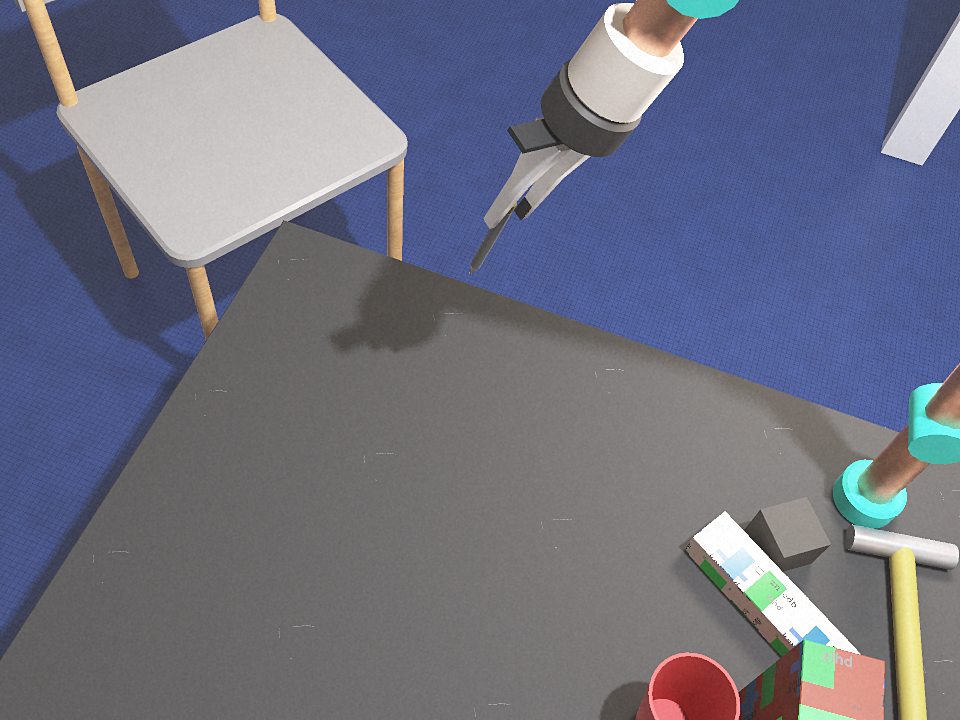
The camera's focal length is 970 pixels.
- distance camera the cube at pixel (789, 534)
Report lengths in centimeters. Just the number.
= 98
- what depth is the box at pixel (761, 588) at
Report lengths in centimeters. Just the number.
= 97
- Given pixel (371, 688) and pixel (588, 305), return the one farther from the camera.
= pixel (588, 305)
